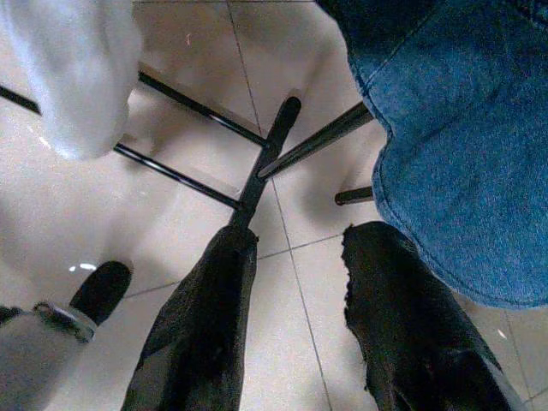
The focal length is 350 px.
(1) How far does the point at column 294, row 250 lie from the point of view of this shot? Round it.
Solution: Roughly 73 centimeters
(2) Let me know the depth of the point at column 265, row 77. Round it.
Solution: Roughly 75 centimeters
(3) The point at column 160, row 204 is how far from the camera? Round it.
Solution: Roughly 65 centimeters
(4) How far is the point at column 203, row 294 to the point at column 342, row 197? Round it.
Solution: Roughly 69 centimeters
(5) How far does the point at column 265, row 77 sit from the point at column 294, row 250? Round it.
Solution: Roughly 38 centimeters
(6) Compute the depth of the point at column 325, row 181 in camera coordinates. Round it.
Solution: Roughly 77 centimeters
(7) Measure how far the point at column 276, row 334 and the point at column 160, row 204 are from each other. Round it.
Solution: Roughly 35 centimeters
